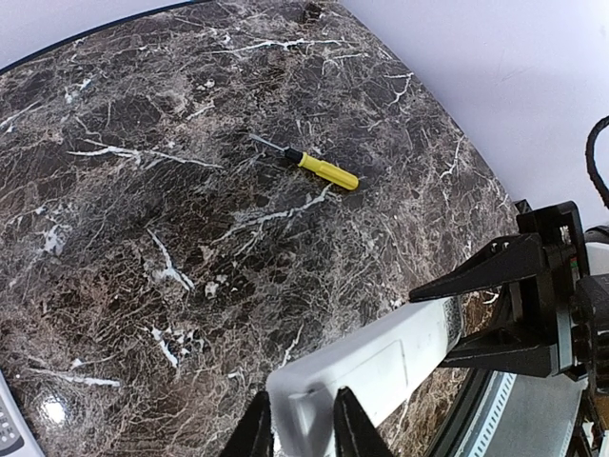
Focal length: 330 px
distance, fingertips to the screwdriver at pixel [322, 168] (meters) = 0.321
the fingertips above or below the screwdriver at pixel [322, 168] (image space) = below
